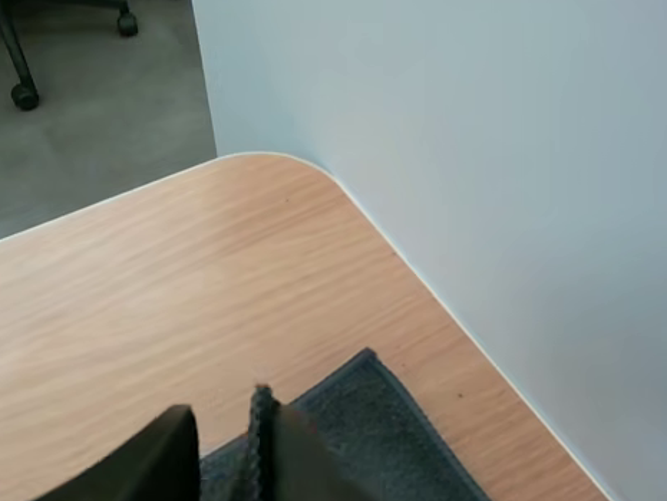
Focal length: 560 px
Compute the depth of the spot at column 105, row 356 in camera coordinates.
20.4 centimeters.
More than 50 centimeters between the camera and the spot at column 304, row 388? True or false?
False.
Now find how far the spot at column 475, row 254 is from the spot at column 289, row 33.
13.1 centimeters.
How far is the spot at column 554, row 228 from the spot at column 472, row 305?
5.8 centimeters.
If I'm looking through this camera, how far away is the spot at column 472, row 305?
21.1 centimeters.
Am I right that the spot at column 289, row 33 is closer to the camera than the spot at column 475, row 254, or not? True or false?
False.
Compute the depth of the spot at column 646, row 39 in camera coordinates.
11.8 centimeters.
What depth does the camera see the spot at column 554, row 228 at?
16.0 centimeters.
